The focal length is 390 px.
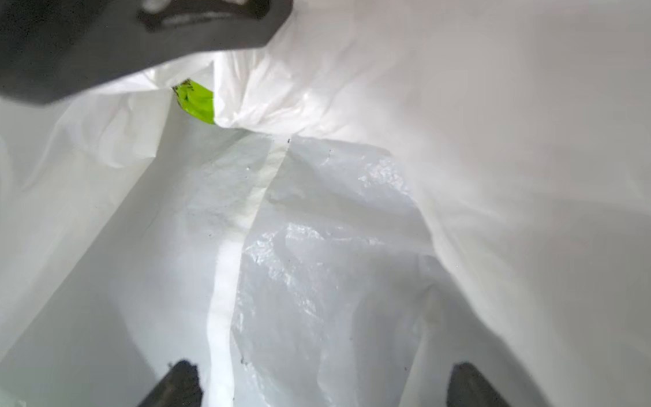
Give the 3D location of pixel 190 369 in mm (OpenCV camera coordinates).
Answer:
(-32, 35, 96)

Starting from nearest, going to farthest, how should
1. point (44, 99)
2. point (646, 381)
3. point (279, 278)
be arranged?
point (44, 99) → point (646, 381) → point (279, 278)

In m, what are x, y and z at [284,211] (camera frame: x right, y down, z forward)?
(-0.021, 0.003, 0.204)

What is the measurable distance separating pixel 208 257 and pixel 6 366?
5.01 inches

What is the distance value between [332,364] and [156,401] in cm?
10.1

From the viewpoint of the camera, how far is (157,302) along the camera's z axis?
21.2cm

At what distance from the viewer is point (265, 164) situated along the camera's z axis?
217 mm

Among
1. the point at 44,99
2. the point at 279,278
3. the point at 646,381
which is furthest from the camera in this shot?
the point at 279,278

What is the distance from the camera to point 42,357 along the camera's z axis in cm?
22.1

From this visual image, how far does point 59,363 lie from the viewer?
217 mm

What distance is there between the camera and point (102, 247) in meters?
0.234

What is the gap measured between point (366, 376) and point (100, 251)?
166 millimetres

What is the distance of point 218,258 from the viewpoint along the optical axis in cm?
20.8

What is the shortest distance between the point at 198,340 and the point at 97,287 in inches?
2.93

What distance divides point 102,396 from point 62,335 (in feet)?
0.143

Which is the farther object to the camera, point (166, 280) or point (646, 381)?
point (166, 280)

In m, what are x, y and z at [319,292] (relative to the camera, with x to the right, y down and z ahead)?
(-0.003, 0.038, 0.188)

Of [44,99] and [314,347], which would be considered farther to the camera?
[314,347]

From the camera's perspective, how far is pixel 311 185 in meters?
0.204

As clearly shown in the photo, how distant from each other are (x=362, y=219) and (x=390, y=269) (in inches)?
1.03

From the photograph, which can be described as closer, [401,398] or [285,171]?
[401,398]

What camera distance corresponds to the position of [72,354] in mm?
217

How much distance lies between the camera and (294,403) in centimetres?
17.7
